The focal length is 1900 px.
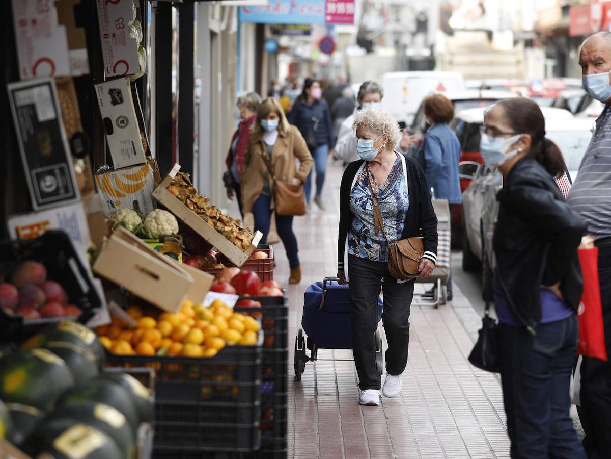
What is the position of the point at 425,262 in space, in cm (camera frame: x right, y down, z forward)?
(72, 20, 1135)

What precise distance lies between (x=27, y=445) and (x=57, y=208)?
2084 millimetres

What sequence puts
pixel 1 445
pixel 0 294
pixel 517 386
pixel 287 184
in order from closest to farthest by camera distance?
pixel 1 445
pixel 0 294
pixel 517 386
pixel 287 184

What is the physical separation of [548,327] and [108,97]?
172 inches

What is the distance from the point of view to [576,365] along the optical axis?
10.6 m

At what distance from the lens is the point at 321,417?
1183 cm

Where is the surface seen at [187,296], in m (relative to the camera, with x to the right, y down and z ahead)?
(-0.53, 0.30, 8.46)

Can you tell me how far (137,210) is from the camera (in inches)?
487

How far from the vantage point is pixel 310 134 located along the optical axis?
30.3 m

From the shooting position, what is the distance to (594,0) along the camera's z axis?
6681 cm

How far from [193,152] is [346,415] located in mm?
9165

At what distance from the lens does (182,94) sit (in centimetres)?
2024

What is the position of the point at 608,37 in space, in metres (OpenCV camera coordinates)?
(1.54, -0.97, 9.63)

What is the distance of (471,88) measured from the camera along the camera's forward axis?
171 ft

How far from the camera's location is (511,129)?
7944 mm

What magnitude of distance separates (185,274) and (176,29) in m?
10.8

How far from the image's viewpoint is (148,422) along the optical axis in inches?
255

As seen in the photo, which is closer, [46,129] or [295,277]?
[46,129]

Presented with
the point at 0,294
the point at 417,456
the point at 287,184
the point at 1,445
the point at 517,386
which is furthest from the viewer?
the point at 287,184

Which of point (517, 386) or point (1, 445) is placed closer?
point (1, 445)

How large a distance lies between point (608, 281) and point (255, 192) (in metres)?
9.67

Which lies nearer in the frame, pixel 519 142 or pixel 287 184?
pixel 519 142

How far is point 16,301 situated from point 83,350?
0.49 metres
